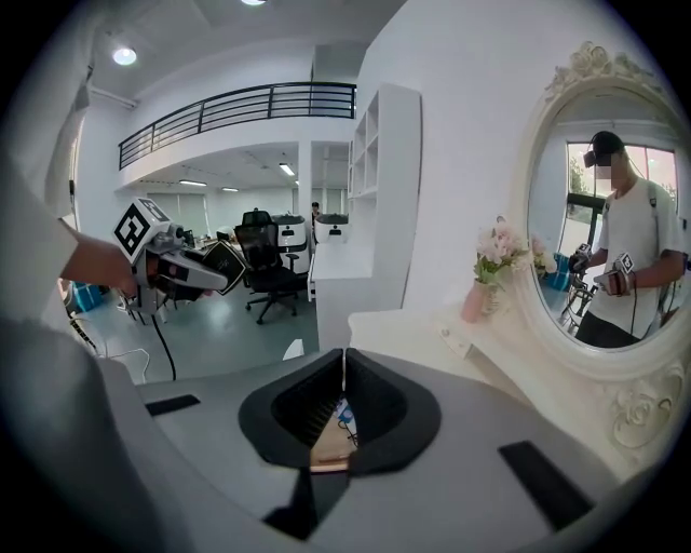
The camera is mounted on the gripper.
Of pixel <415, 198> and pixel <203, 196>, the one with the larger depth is pixel <203, 196>.
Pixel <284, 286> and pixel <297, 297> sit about 1.8 ft from each other.
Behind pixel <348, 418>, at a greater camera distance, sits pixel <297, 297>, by 5.9 ft.
